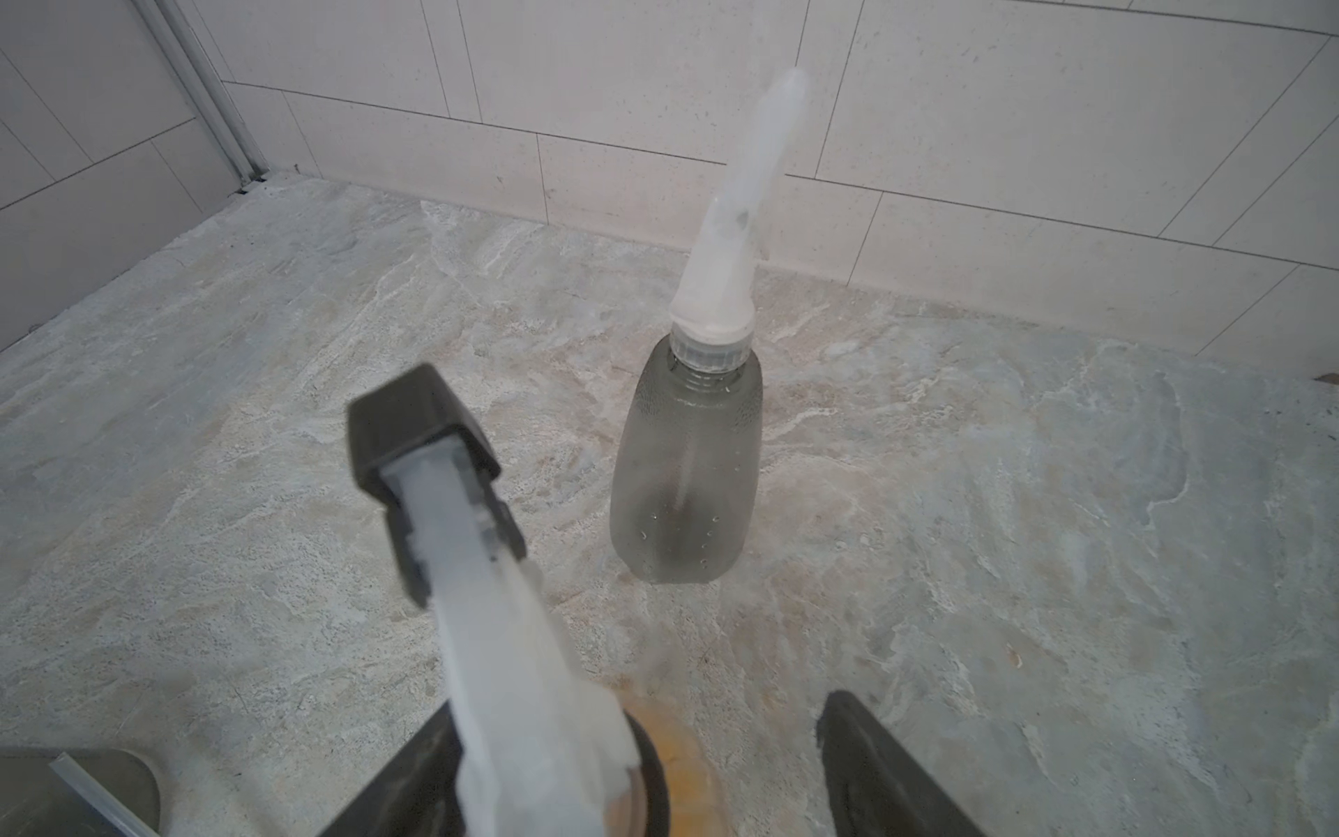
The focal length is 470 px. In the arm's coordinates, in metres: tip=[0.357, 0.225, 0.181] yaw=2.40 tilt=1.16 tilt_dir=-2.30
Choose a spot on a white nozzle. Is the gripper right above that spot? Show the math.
White nozzle: at (733, 275)
Where the gripper would land: (652, 799)
Offset right in the image: about 0.025 m
Offset up in the image: about 0.112 m
Image right, in the arm's axes = (cos(yaw), sin(yaw)) = (cos(2.40), sin(2.40)) = (-0.737, 0.675)
Image up, in the arm's axes = (-sin(yaw), cos(yaw)) = (-0.675, -0.737)
Move = offset right * image right + offset up * image up = 0.025 * (-0.737, 0.675) + 0.112 * (-0.675, -0.737) = (-0.094, -0.066) m
Target = tip + move = (0.357, 0.225) + (-0.094, -0.066) = (0.263, 0.159) m
Distance to move = sqrt((-0.094)^2 + (-0.066)^2) = 0.115 m
Lined up (within 0.02 m)? 0.115 >= 0.02, so no
